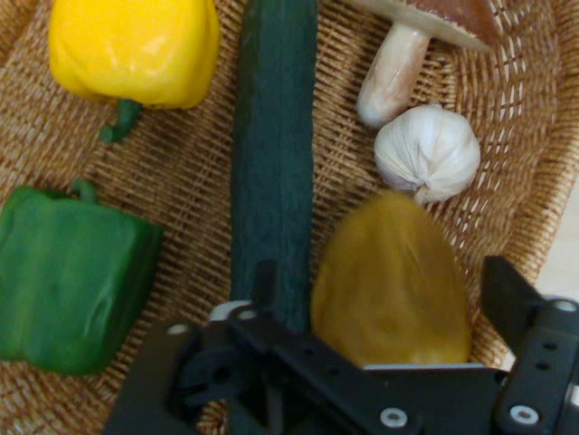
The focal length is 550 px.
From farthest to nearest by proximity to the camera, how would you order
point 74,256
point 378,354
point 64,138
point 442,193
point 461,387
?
point 64,138
point 442,193
point 74,256
point 378,354
point 461,387

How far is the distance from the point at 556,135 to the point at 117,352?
22.2 centimetres

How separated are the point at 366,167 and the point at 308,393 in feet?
0.661

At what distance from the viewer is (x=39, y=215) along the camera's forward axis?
238mm

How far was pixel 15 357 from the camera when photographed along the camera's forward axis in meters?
0.235

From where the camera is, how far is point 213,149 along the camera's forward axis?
0.302 m

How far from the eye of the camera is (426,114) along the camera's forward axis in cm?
25.4

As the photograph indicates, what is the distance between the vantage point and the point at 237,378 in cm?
13.6

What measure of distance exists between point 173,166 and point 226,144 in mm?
32

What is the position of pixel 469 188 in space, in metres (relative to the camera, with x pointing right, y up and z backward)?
(0.092, 0.014, -0.282)

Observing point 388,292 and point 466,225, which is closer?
point 388,292

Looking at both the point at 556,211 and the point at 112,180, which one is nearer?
the point at 556,211

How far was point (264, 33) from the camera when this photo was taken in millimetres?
271

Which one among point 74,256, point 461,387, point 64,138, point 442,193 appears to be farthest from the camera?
point 64,138

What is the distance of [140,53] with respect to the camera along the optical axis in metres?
0.241

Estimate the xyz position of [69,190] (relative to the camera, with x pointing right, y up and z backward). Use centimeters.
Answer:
(-11.8, 1.4, -29.4)

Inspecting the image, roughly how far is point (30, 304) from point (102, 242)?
39 millimetres

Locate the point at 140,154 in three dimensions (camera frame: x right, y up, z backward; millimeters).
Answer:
(-82, 34, -302)

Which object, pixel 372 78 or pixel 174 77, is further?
pixel 372 78

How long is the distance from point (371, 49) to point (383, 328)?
165mm

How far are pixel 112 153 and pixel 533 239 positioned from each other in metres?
0.215

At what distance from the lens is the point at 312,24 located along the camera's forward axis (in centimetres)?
28.0

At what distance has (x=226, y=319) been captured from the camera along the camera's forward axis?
141 mm
